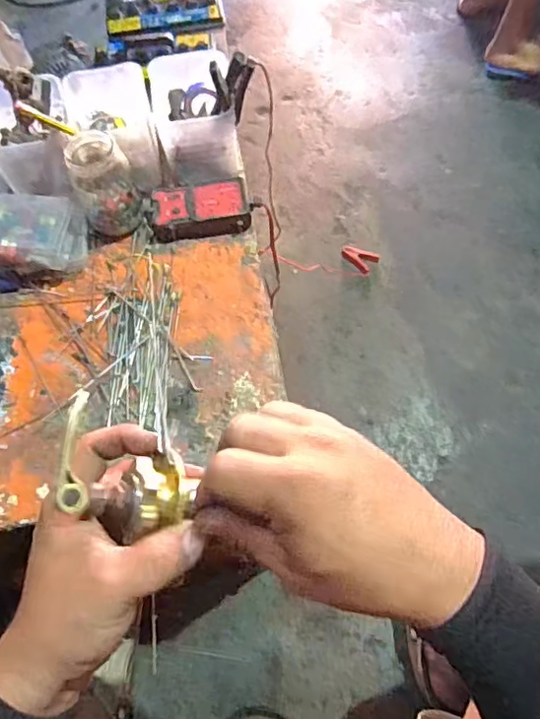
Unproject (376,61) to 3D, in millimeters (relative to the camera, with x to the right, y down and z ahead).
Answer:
(273, -760, 1469)

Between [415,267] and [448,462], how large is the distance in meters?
0.399

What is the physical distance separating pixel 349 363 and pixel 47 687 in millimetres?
834

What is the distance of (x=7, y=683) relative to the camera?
0.313 m

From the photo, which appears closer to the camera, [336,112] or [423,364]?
[423,364]

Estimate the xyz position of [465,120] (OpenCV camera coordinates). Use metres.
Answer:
(0.471, -0.575, 1.385)

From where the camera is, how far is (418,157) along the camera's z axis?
1.336 meters

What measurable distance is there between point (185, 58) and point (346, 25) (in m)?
1.070

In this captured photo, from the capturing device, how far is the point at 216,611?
0.914 m

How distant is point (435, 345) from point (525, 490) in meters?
0.303

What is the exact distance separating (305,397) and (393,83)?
2.893 feet

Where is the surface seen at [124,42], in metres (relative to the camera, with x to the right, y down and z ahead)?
(-0.297, -0.647, 1.177)

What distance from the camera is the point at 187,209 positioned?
24.86 inches

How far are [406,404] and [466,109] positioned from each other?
80.5 cm

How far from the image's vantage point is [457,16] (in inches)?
59.80

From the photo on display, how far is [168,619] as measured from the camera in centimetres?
90.1

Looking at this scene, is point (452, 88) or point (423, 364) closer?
point (423, 364)

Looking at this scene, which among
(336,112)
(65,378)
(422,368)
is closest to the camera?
(65,378)

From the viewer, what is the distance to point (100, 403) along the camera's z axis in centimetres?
55.6

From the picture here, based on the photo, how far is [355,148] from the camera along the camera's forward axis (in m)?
1.344

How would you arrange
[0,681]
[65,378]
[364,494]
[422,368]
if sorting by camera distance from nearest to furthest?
[364,494], [0,681], [65,378], [422,368]

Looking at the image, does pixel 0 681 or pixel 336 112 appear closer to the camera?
pixel 0 681

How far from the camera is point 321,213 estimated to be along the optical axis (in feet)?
4.099
